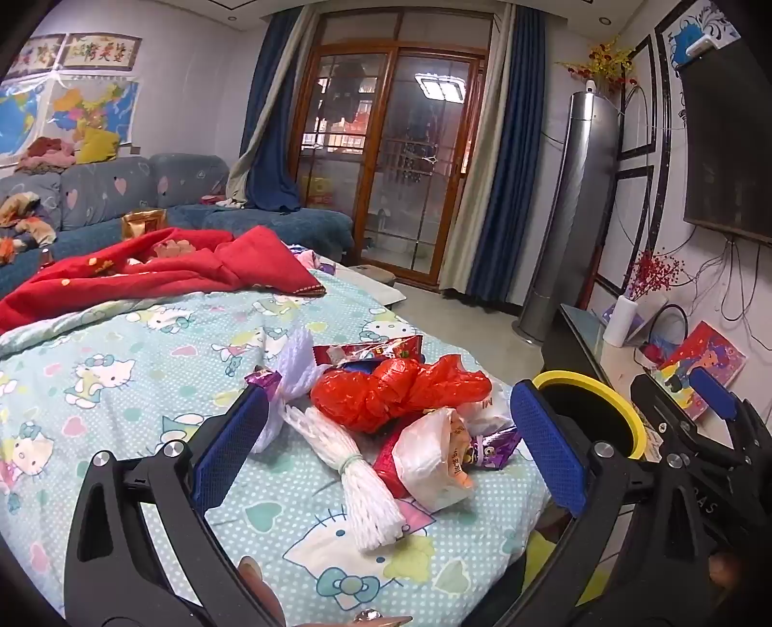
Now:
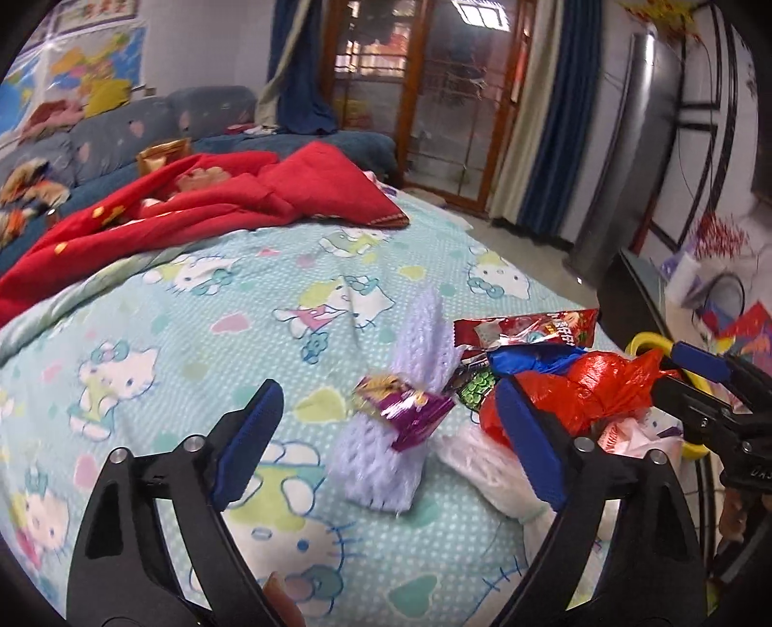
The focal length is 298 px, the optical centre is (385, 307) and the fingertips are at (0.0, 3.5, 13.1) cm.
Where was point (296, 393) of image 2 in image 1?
[217, 390]
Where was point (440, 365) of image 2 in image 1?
[305, 375]
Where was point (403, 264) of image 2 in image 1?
[312, 321]
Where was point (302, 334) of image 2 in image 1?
[227, 358]
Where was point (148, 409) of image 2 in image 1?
[124, 393]
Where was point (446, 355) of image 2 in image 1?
[310, 370]
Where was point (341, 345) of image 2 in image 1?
[248, 364]
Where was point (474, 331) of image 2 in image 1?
[326, 353]
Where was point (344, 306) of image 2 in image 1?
[257, 344]
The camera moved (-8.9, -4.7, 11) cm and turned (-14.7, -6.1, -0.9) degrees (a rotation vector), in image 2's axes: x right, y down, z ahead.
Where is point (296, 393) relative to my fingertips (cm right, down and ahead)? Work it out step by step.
Match in image 1: (217, 390)
Lens distortion: too large to triangulate
Estimated depth ≈ 19.6 cm
Right of the camera ≈ -6.3 cm
Down from the camera ≈ 6.1 cm
Offset = (right, down, depth) - fingertips = (-6.3, 6.1, 19.6) - (0.0, 3.5, 13.1) = (-6.3, 2.6, 6.5) cm
Between the fingers? no
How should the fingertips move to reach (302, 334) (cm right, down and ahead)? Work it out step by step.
Match in image 1: (227, 358)
Lens distortion: too large to triangulate
Estimated depth ≈ 23.2 cm
Right of the camera ≈ -6.7 cm
Down from the camera ≈ 2.2 cm
Offset = (right, down, depth) - fingertips = (-6.7, 2.2, 23.2) - (0.0, 3.5, 13.1) = (-6.7, -1.3, 10.1) cm
Between the fingers? no
